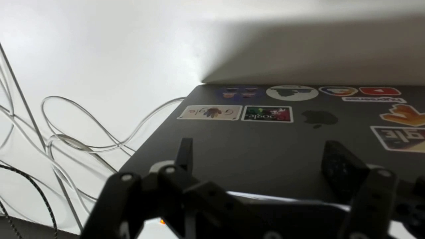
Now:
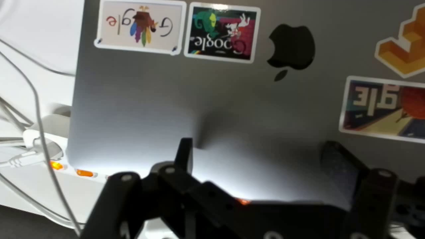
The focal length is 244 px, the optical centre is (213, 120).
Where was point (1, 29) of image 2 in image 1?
[134, 144]
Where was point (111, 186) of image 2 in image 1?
on the gripper
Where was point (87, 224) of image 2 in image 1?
on the gripper
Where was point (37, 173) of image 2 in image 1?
hidden
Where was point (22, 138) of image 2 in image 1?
hidden
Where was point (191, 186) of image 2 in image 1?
on the gripper
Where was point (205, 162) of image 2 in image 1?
hidden
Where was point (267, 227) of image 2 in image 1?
on the gripper
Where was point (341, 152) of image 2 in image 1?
on the gripper
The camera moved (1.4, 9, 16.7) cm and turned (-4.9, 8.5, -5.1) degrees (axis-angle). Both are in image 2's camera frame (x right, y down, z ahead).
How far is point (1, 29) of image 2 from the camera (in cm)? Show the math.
Match in image 1: (134, 144)
Lens distortion: small
Without the rotation = (134, 144) rotated by (4.9, -8.5, 5.1) degrees = (91, 115)
Disparity in x = 91 - 1 = 90 px
Pixels from centre = 91 - 213 = -122 px
Depth = (focal length · move right - pixels from centre · move ahead) / disparity = (244 · 1.4 - (-122) · 16.7) / 90 = (341.6 - (-2037.4)) / 90 = 2379 / 90 = 26.4 cm
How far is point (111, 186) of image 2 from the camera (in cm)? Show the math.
Match in image 1: it moves with the camera, so can't triangulate
Depth by eye ≈ 10.0 cm
